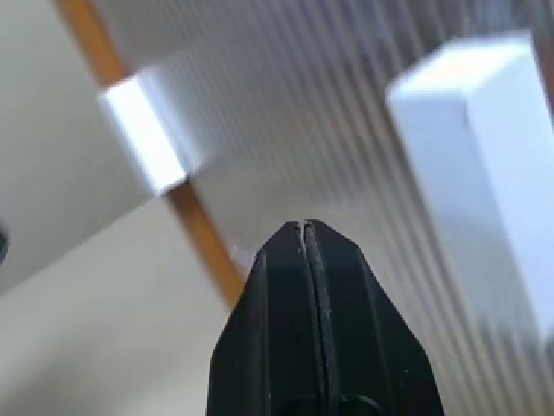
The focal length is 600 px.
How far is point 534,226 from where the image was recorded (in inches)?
4.30

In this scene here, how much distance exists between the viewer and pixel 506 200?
0.10 m

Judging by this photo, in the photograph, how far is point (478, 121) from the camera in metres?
0.10

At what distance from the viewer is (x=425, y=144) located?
109 mm

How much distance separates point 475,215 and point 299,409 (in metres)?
0.06

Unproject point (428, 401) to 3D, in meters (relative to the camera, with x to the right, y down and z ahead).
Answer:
(0.018, 0.023, 0.071)

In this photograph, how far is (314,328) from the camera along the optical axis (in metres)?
0.08

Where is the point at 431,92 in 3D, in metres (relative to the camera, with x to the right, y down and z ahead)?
(0.026, -0.019, 0.101)

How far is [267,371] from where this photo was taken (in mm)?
74

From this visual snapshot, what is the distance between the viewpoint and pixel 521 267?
11.2cm

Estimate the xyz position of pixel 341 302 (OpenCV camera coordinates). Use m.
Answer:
(0.009, 0.013, 0.082)

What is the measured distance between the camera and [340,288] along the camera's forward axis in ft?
0.28

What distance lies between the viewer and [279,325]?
0.08m
